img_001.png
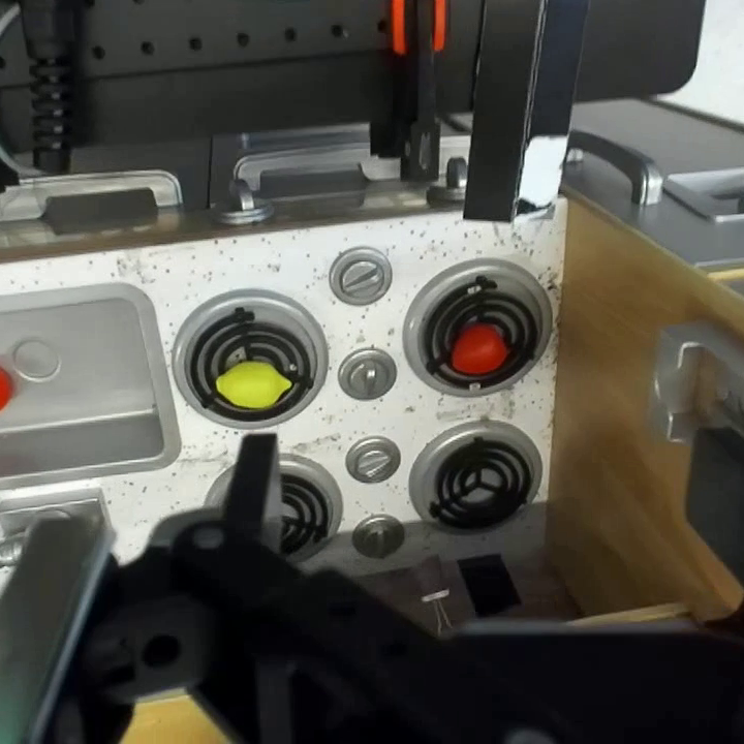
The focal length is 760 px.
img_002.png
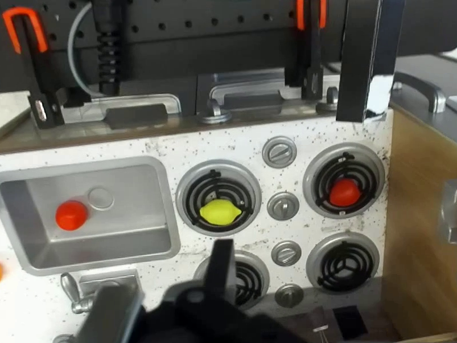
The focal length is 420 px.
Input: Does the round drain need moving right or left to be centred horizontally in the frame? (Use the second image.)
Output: right
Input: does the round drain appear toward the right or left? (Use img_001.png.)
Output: left
